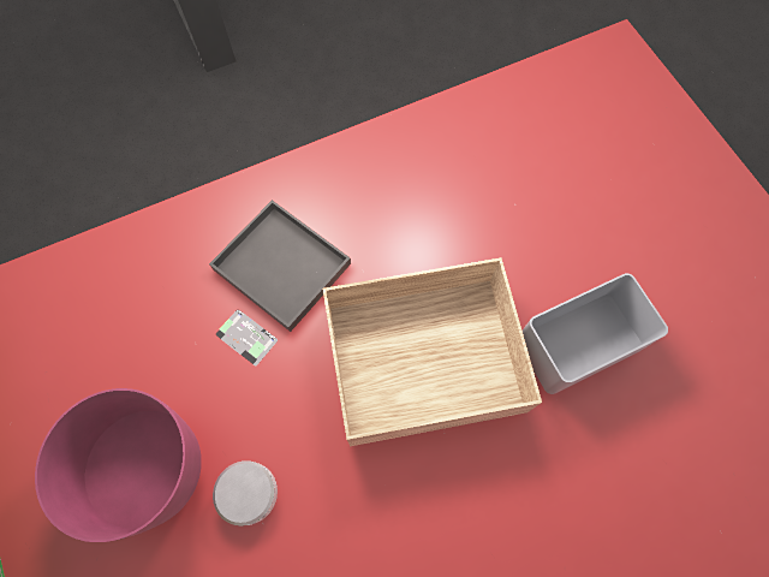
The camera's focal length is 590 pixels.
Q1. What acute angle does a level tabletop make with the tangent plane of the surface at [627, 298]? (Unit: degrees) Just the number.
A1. 90

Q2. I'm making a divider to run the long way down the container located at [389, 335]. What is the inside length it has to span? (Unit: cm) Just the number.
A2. 26.3

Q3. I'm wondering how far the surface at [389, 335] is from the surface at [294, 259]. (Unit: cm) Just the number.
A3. 20.4

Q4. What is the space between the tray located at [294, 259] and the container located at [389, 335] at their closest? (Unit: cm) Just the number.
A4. 1.9

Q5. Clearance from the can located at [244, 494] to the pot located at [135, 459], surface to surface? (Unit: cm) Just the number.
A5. 2.8

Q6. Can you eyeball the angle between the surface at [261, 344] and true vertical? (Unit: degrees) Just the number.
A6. 90

